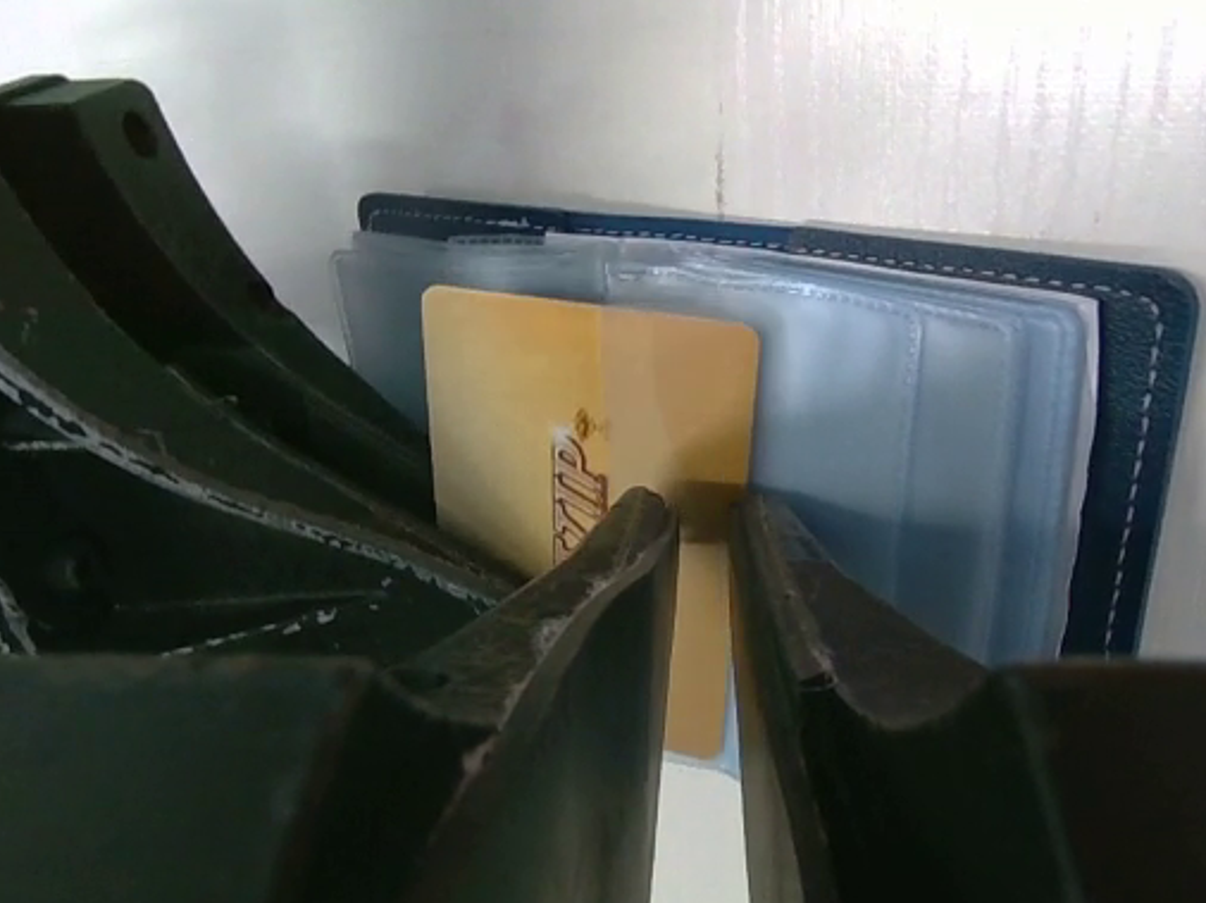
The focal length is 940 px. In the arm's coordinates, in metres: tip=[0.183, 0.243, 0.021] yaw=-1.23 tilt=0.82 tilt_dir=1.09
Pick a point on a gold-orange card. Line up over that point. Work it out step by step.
Gold-orange card: pixel (568, 406)
Going straight down, the gripper lands at: (710, 513)
Error right in the image ≈ -0.021 m
Error up in the image ≈ 0.017 m
Image right, in the arm's axes = (cos(yaw), sin(yaw)) = (cos(-1.23), sin(-1.23)) = (0.334, -0.942)
Image up, in the arm's axes = (-sin(yaw), cos(yaw)) = (0.942, 0.334)
Move = error right × image right + error up × image up = -0.021 × (0.334, -0.942) + 0.017 × (0.942, 0.334) = (0.009, 0.025) m
Goal = tip + move = (0.183, 0.243) + (0.009, 0.025) = (0.192, 0.268) m
Length of the move = √(0.009² + 0.025²) = 0.027 m
Lined up to begin with (within 0.02 m)? 0.027 ≥ 0.02, so no
